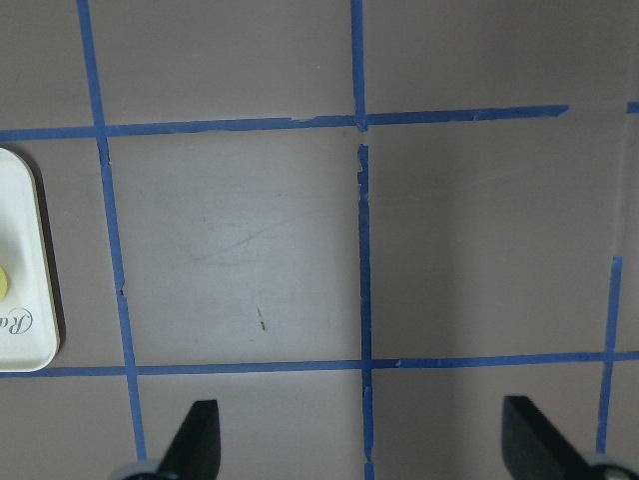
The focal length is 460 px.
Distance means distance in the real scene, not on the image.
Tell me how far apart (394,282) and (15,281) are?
37.4 centimetres

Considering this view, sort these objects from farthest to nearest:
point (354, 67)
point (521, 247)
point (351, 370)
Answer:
point (351, 370) → point (521, 247) → point (354, 67)

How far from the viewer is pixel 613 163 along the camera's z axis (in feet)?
1.392

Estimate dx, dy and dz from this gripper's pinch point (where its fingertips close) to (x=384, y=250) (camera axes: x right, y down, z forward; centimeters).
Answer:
(4.8, -4.9, 28.5)

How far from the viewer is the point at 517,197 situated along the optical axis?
43.2cm

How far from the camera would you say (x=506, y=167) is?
16.80 inches

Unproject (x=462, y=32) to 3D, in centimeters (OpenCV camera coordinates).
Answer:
(12.2, -18.2, 40.4)

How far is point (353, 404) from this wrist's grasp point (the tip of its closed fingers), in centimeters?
33.9

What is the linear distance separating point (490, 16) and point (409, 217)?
18.7 centimetres

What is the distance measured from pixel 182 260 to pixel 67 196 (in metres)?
0.123

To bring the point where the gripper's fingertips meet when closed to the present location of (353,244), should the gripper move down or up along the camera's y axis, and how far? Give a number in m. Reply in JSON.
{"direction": "up", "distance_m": 0.055}

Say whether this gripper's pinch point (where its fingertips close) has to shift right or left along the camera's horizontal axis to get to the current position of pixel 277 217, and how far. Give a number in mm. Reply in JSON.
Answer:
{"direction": "left", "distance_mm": 56}

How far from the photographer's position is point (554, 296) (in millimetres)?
452

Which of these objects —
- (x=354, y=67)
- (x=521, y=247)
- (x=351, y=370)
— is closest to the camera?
(x=354, y=67)

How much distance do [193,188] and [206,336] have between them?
5.88 inches

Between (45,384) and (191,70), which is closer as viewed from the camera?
(191,70)

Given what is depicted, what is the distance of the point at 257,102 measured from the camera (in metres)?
0.419

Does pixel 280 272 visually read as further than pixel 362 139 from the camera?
Yes

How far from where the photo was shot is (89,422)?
19.34 inches

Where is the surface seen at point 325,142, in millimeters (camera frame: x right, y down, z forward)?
(3, -91, 425)

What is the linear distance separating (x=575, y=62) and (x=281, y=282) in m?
0.333

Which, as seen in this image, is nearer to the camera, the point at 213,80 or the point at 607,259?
the point at 213,80

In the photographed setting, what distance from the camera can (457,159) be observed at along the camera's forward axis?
1.398 feet

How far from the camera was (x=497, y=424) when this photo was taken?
48.2cm

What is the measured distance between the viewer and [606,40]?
40.2 centimetres

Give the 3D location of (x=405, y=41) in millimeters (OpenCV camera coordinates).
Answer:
(73, -176, 406)

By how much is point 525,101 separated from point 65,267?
1.517 ft
